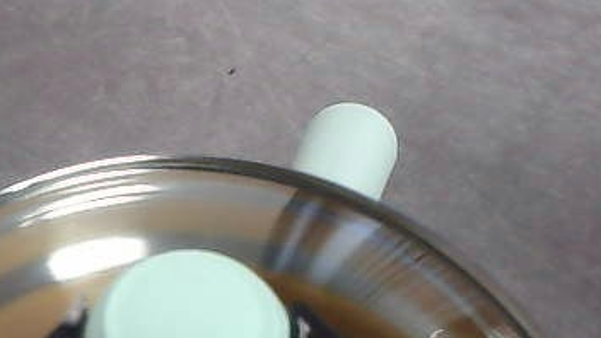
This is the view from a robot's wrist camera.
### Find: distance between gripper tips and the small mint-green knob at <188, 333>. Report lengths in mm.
19 mm in a straight line.

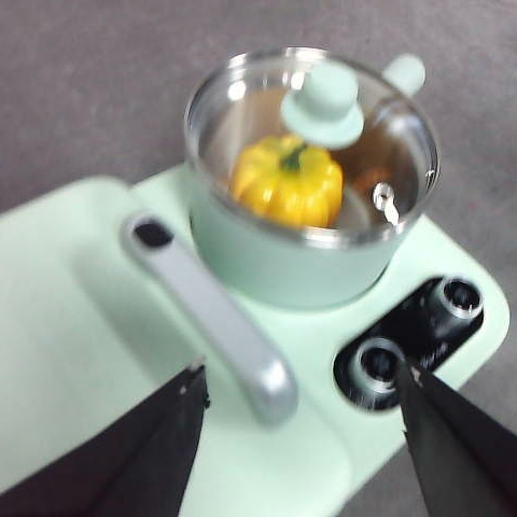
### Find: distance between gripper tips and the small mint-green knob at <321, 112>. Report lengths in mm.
196 mm in a straight line.

